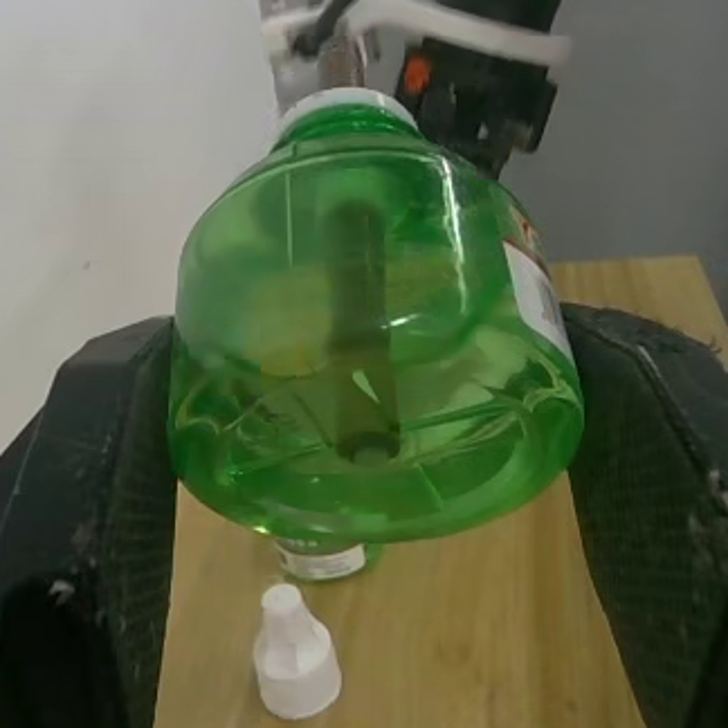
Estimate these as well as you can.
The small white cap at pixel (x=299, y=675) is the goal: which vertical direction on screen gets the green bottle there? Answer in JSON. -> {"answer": "down"}
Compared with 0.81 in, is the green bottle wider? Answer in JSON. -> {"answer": true}
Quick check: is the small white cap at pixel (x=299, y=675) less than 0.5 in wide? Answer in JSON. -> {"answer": false}
